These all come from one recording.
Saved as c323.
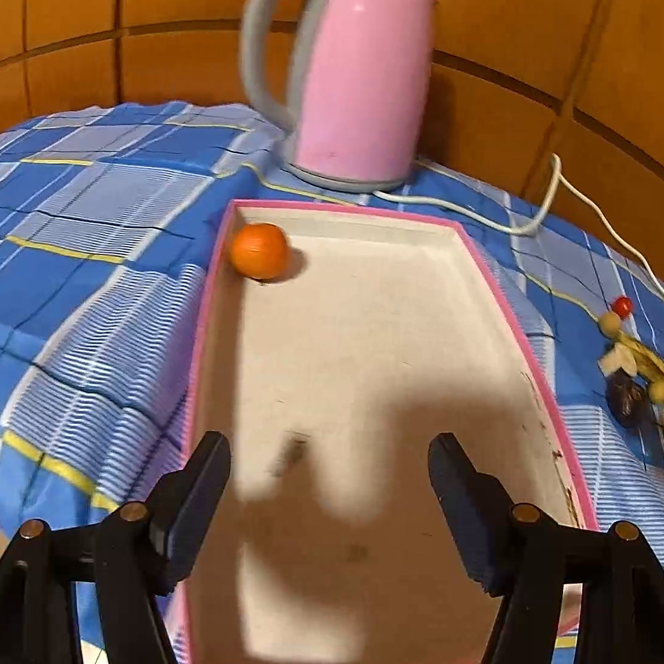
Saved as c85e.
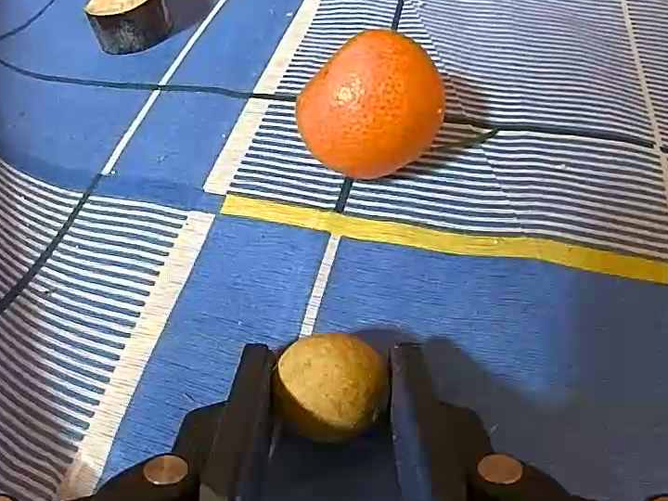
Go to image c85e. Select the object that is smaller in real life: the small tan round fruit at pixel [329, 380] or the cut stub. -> the small tan round fruit
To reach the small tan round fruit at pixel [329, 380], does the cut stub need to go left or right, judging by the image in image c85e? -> right
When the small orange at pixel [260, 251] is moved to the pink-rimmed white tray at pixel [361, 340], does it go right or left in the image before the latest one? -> right
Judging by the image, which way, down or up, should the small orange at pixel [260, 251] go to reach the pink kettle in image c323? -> up
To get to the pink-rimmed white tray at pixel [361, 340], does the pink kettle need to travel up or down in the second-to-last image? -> down
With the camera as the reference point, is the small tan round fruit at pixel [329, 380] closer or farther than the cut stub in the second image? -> closer
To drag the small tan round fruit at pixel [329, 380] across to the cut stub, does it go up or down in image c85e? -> up
